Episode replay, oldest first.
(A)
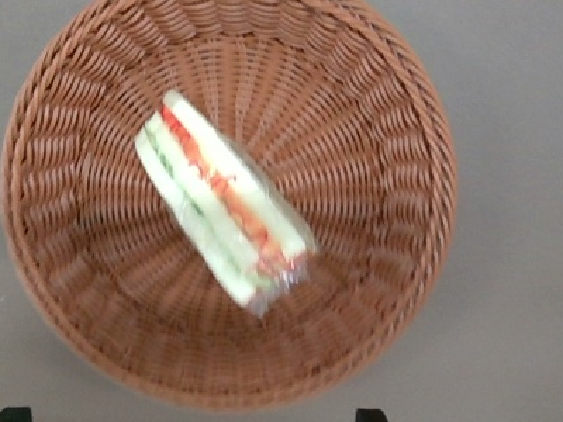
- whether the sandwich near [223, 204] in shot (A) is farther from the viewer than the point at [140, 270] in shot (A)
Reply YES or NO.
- NO
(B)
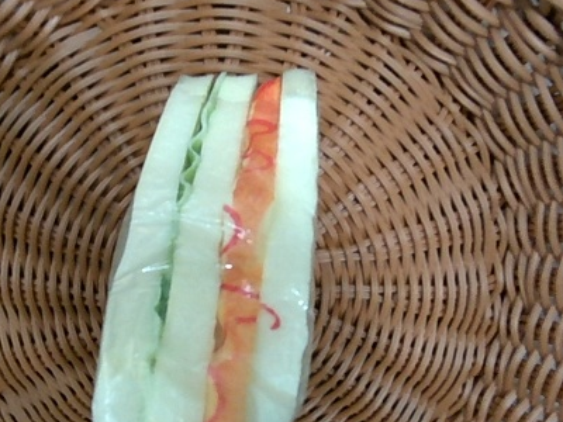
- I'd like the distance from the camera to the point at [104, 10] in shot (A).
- about 320mm
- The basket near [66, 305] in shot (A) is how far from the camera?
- about 362mm
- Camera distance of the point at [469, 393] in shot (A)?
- about 451mm
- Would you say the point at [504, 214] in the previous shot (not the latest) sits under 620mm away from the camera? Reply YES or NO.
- YES
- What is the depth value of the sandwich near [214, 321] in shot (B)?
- about 127mm
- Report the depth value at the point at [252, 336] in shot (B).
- about 127mm
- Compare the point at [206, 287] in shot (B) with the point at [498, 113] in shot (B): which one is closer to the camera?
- the point at [206, 287] in shot (B)
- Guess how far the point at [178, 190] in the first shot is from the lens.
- about 322mm
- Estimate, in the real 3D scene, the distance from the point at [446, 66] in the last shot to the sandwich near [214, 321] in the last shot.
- about 128mm
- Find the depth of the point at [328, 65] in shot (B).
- about 201mm
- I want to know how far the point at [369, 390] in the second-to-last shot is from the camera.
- about 443mm
